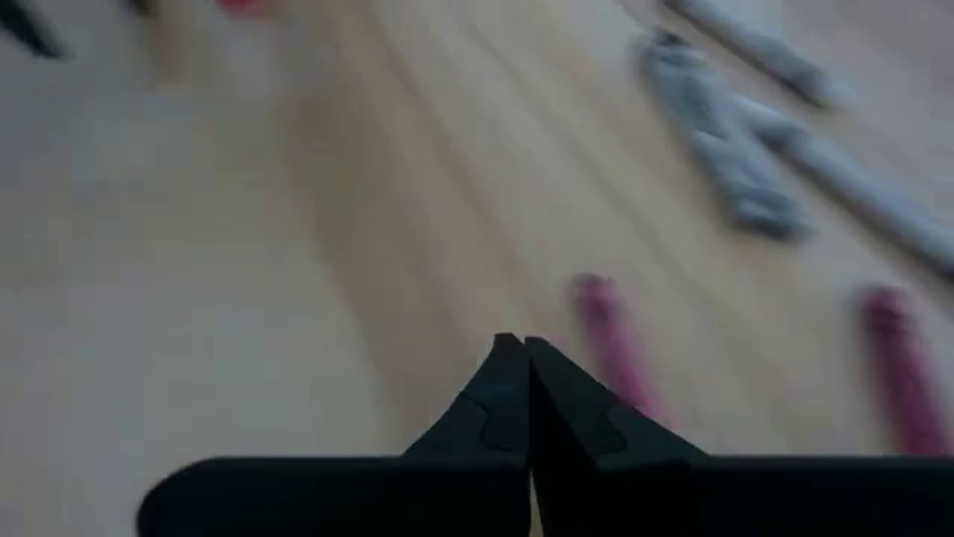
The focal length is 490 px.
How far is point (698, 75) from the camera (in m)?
0.160
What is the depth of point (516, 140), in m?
0.165
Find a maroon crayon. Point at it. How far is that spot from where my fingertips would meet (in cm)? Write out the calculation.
Where the fingertips would meet: at (529, 354), depth ≈ 10.9 cm
Maroon crayon: at (614, 346), depth ≈ 13.0 cm
Forward = object depth - fingertip depth = 13.0 - 10.9 = 2.1 cm
Right of the fingertips ≈ 2.5 cm
Down from the fingertips ≈ 0.1 cm
Distance = sqrt(forward^2 + right^2 + down^2) = sqrt(2.1^2 + 2.5^2 + 0.1^2) = 3.3 cm
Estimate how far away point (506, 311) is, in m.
0.138
